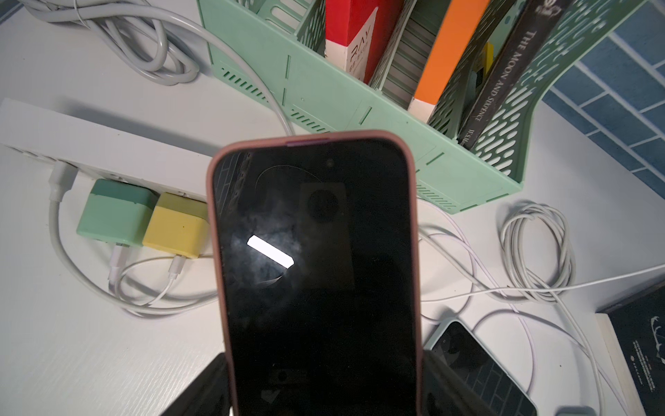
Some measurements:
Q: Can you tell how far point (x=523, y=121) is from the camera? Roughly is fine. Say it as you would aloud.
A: Twenty-five centimetres.
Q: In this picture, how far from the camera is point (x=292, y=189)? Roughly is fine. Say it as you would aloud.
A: Eight centimetres.
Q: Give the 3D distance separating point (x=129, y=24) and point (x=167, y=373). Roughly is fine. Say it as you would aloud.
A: Thirty centimetres.
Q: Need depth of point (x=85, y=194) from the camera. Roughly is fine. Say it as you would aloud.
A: Twenty centimetres.
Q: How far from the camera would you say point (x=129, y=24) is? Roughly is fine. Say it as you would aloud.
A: Twenty-two centimetres.
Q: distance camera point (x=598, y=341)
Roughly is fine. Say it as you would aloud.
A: Thirty-three centimetres.
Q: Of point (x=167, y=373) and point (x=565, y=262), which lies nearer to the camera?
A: Point (x=167, y=373).
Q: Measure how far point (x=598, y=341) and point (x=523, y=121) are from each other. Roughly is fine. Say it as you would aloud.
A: Thirty-two centimetres.
